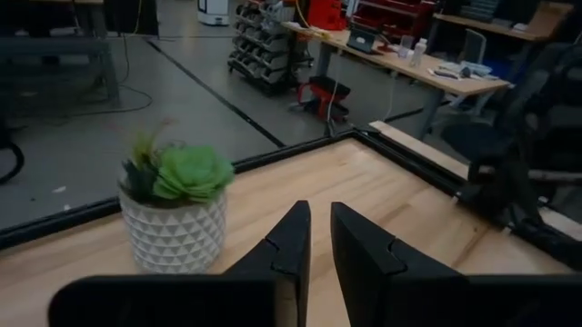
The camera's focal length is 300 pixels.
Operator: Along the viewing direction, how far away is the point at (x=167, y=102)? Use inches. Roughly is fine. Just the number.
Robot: 110
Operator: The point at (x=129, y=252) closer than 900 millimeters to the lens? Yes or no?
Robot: Yes
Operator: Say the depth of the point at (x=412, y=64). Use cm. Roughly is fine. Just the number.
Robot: 207
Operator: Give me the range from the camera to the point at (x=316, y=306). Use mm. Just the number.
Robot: 400
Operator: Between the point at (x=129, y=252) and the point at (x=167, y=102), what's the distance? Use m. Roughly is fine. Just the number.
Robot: 2.67
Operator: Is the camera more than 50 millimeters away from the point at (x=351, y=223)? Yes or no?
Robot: Yes
